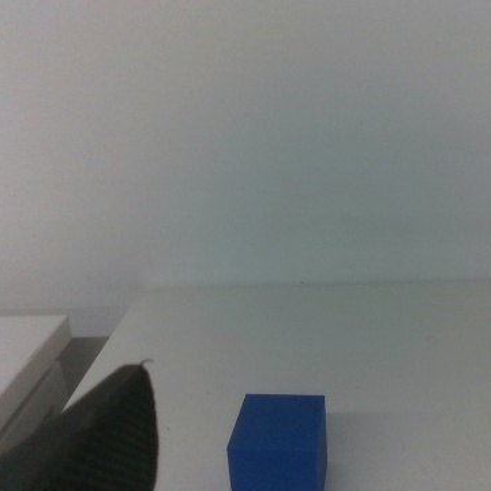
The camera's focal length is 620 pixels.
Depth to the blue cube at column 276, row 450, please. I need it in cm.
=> 33.0 cm
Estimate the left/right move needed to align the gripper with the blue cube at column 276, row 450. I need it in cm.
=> left: 2.9 cm
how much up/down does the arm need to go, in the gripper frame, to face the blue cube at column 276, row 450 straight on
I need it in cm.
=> down: 14.8 cm
